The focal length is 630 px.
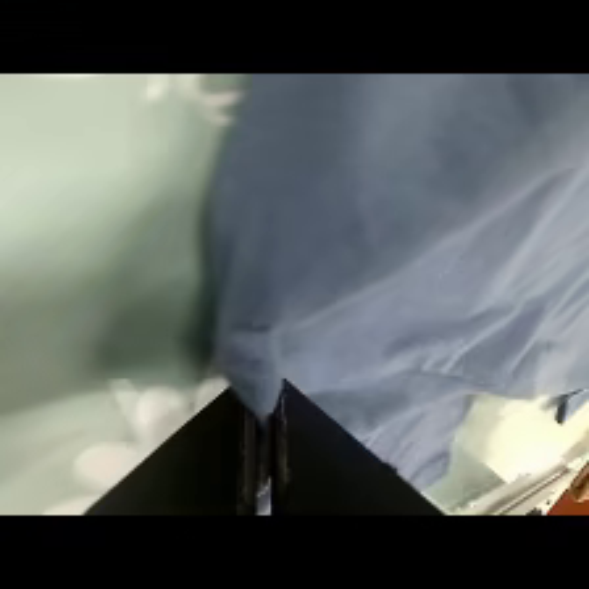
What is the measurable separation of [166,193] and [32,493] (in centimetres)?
8.4

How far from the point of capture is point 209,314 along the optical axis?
15.7cm

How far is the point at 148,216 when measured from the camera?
128 millimetres

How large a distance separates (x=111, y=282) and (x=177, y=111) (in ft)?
0.125

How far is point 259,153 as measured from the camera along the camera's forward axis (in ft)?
0.446

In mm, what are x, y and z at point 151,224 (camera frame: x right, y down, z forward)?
(-25, -16, 129)

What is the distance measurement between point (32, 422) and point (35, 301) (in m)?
0.034

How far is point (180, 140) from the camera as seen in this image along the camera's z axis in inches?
4.79

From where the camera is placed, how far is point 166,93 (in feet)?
0.372

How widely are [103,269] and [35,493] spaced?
6.6cm

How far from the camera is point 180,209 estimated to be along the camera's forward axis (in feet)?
0.432

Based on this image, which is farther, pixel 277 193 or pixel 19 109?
pixel 277 193

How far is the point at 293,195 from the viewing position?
0.150 metres

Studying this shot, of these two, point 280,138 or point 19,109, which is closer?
point 19,109

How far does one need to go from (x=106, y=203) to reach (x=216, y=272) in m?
0.037

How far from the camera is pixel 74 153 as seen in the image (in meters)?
0.109

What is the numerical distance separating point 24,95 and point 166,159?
1.19 inches

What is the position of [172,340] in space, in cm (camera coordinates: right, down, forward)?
(-2.5, 0.9, 15.4)

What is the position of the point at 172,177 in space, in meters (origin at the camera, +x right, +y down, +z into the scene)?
(-0.020, -0.025, 0.126)

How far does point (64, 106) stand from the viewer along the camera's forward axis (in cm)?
10.3
